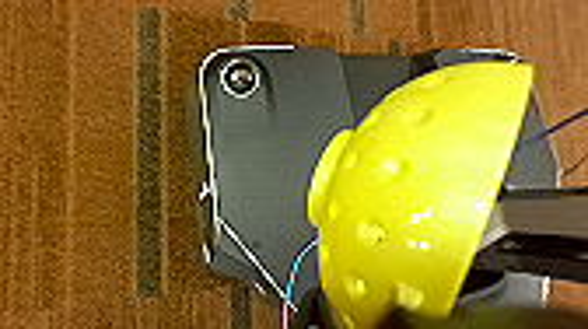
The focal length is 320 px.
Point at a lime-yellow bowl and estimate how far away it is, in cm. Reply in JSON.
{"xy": [421, 194], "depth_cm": 8.0}
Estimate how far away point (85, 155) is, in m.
0.642
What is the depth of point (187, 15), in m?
0.721
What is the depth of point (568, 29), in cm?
115.9
